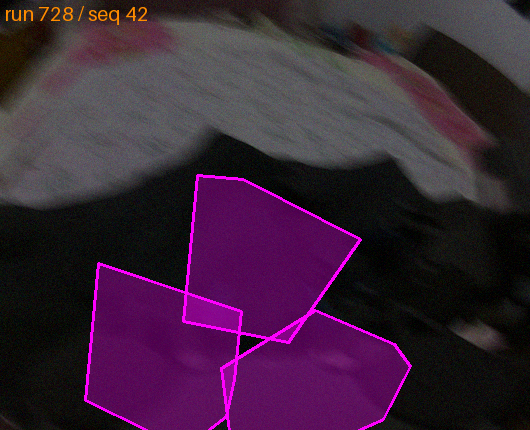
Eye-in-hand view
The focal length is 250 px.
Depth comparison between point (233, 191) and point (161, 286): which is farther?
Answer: point (233, 191)
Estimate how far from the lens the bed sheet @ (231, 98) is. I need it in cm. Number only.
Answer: 39.3
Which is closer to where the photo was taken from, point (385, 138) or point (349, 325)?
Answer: point (349, 325)
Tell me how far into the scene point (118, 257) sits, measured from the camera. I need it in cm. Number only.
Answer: 17.1
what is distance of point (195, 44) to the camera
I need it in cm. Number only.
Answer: 51.0
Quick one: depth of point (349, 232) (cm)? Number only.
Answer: 23.9
